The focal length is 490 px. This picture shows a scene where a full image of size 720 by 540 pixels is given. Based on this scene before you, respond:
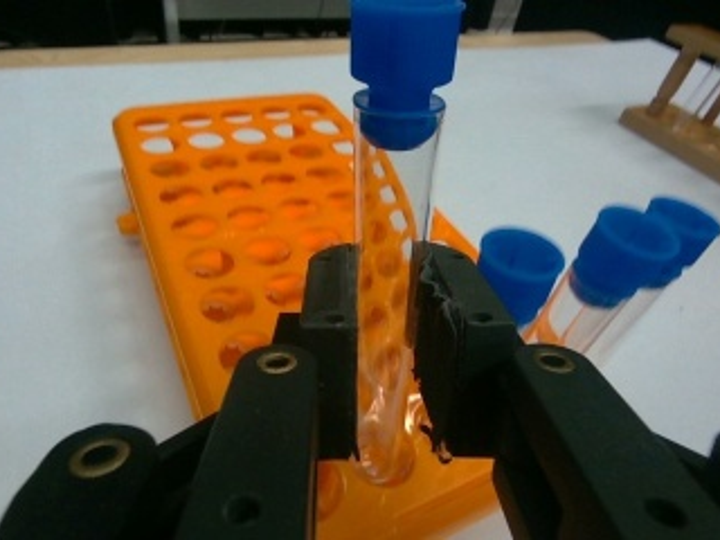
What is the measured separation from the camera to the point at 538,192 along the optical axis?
0.350 meters

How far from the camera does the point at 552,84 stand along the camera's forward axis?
0.515 m

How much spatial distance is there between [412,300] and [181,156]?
0.593ft

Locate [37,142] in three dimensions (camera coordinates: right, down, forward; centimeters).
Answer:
(-20.7, -8.2, 30.3)

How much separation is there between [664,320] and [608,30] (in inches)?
51.40

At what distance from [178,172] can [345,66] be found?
0.295 m

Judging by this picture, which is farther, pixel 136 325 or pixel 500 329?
pixel 136 325

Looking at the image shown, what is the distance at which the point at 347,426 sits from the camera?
81mm

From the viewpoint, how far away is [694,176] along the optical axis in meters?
0.403

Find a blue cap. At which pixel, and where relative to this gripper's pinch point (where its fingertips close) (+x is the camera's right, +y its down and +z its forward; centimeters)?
(399,118), offset (0.1, -2.9, -4.6)

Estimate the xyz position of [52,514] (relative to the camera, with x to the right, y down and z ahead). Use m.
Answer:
(-0.031, 0.025, 0.048)

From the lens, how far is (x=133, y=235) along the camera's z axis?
243 millimetres

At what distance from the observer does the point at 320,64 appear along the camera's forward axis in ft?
1.531

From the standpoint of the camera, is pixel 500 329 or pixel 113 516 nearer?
pixel 113 516

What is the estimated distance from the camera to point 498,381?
3.00 inches

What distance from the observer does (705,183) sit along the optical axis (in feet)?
1.303

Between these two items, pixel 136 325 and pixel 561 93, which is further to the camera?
pixel 561 93

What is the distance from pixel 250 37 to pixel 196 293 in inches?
90.13
